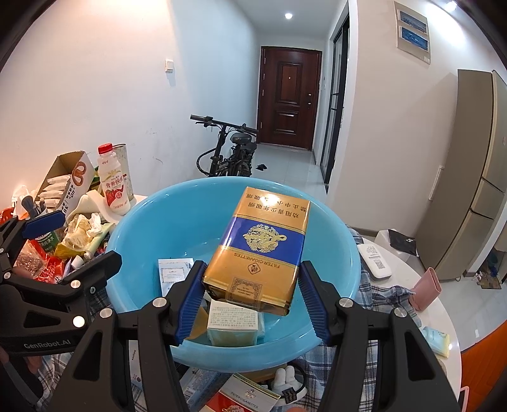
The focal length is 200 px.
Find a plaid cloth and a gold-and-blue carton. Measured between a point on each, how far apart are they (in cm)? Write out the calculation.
Plaid cloth: at (316, 362), depth ≈ 18.9 cm
Gold-and-blue carton: at (252, 269), depth ≈ 10.7 cm
Difference across the image ≈ 18.2 cm
Depth difference = 18.9 − 10.7 = 8.2 cm
Distance = √(difference across the image² + depth difference²) = √(18.2² + 8.2²) = 20.0 cm
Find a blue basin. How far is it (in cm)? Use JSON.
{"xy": [182, 221], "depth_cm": 31.4}
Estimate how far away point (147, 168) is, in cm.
110.5
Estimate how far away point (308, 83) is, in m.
3.02
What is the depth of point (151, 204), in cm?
26.6
